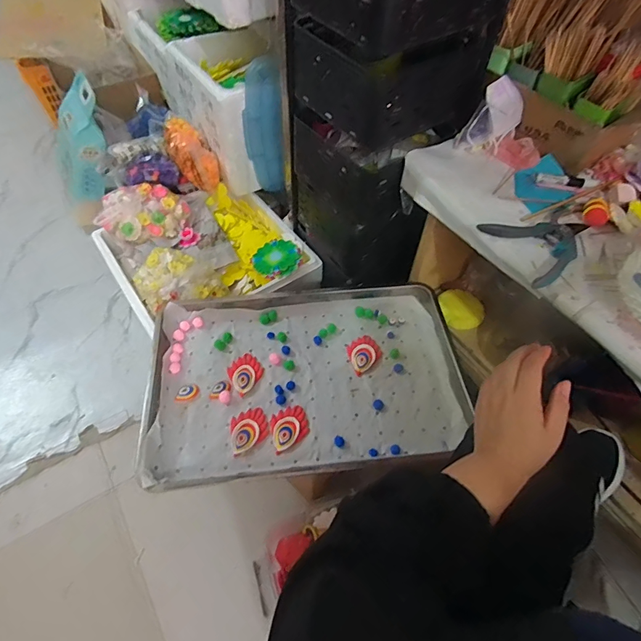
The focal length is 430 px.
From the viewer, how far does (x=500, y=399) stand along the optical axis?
0.451 m

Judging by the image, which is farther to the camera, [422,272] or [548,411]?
[422,272]

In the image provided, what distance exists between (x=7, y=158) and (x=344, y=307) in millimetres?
1692

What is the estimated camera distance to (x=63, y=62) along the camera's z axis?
4.930 feet

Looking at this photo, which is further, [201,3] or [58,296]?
[58,296]

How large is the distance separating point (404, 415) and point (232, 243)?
0.692 m

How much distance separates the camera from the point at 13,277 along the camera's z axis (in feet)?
4.490

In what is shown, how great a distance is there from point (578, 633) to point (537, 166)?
76.8 cm

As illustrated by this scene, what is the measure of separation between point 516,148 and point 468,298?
0.371 metres

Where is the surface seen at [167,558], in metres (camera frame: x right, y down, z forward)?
(-0.317, 0.493, 0.880)

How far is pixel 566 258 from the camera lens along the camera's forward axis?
678 millimetres

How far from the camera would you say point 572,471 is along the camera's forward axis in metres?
0.816

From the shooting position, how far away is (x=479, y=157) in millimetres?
837

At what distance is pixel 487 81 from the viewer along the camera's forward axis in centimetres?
81.2

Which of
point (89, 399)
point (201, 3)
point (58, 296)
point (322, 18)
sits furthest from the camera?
point (58, 296)

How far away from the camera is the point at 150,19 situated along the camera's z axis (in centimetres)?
151.3

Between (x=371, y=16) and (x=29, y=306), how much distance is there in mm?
1252

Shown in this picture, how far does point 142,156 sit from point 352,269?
663 mm

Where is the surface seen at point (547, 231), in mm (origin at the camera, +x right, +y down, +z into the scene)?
(377, -148, 706)

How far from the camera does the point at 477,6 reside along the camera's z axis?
0.716 metres

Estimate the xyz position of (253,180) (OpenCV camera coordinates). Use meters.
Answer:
(-0.198, -0.415, 1.259)

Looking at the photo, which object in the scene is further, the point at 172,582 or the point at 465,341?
the point at 465,341

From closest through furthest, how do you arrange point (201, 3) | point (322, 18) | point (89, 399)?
point (322, 18), point (201, 3), point (89, 399)
